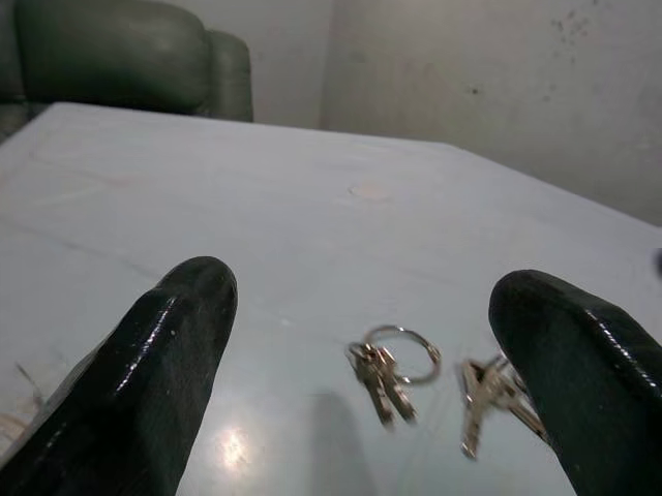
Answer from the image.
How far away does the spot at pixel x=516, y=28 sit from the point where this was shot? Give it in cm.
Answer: Estimated at 91.6 centimeters.
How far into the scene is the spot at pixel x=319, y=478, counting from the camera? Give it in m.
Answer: The depth is 0.157 meters.
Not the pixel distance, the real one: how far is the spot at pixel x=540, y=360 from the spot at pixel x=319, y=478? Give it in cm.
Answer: Straight line: 10.9 centimeters.
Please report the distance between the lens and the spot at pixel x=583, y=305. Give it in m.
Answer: Depth: 0.075 meters.
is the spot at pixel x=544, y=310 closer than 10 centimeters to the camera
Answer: yes
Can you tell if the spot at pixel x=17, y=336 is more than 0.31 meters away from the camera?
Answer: no
